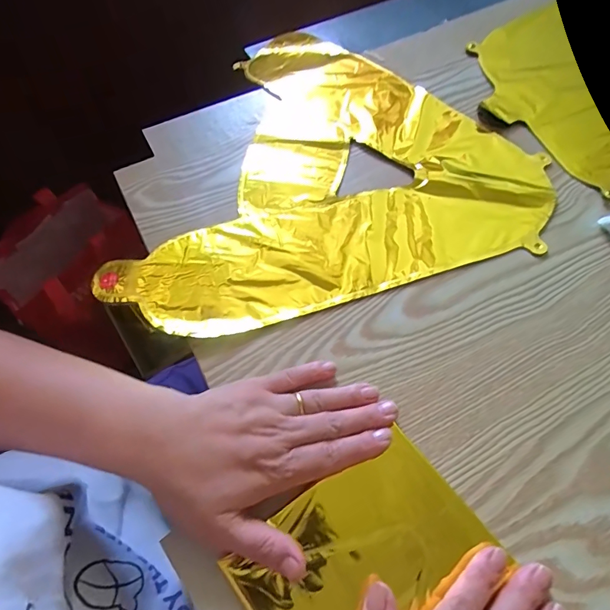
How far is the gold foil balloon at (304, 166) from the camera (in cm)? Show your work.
Opposite edges: (93, 293), (549, 160)
Physical size ≈ 44.3 cm
Apparent size = sqrt((549 - 93)^2 + (293 - 160)^2) = 475 px
Focal length ≈ 420 px
Distance = focal length * physical size / apparent size = 420 * 44.3 / 475 = 39.2 cm
